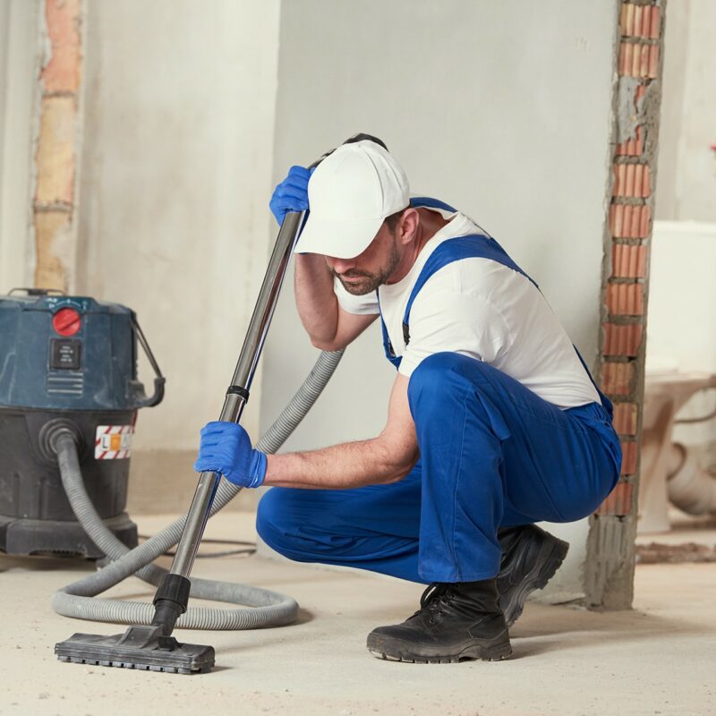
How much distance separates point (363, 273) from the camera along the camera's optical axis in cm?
406

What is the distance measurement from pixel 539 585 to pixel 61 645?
43.5 inches

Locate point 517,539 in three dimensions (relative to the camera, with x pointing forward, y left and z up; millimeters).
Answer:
(4512, -305, -346)

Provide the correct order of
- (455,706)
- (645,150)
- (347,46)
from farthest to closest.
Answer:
1. (347,46)
2. (645,150)
3. (455,706)

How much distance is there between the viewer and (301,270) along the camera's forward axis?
15.2 ft

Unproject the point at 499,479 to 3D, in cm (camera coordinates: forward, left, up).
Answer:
(396, -24, -20)

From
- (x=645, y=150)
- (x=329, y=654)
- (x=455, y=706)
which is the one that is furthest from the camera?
(x=645, y=150)

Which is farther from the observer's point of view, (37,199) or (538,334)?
(37,199)

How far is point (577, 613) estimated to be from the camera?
527cm

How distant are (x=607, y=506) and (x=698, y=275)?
13.9ft

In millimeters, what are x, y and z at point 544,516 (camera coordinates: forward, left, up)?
(4374, -345, -294)

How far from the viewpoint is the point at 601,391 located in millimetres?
5269

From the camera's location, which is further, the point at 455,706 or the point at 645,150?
the point at 645,150

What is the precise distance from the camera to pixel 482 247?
13.6 ft

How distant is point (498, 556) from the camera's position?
4020 mm

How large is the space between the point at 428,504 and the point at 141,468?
4.10 metres

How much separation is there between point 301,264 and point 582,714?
1441 millimetres

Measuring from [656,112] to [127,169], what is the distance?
2870 mm

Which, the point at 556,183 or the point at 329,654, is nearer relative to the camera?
the point at 329,654

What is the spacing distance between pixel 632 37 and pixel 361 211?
149 cm

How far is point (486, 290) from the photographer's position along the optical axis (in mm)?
3942

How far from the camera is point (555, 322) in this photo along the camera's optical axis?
4303 mm

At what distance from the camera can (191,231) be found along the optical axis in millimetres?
8122
